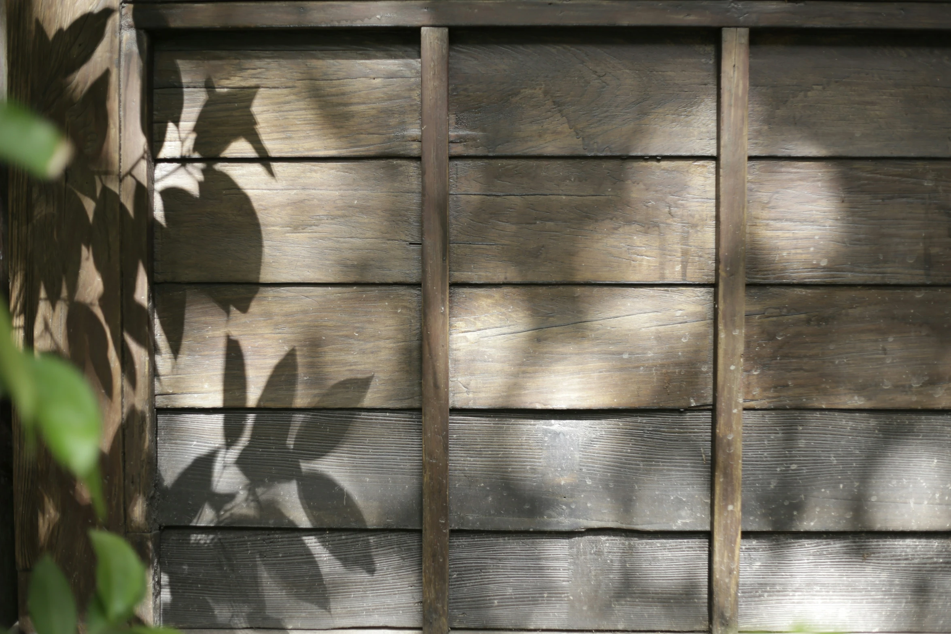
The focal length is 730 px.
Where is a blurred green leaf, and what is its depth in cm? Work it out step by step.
Position in the image: (117, 575)
Edge pixels: (107, 531), (126, 619)
Apparent size = √((126 - 107)² + (619 - 531)²) = 90 px
Real size ≈ 6.4 cm
Depth = focal length · real size / apparent size = 730 · 6.4 / 90 = 51.9 cm
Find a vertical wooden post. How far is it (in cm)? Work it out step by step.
Position in the image: (138, 302)
Edge pixels: (124, 12), (147, 621)
Apparent size = √((147 - 124)² + (621 - 12)²) = 609 px
Real size ≈ 101.4 cm
Depth = focal length · real size / apparent size = 730 · 101.4 / 609 = 121.5 cm
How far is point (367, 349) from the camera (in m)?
1.245
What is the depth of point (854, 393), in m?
1.239
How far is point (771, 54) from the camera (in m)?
1.231
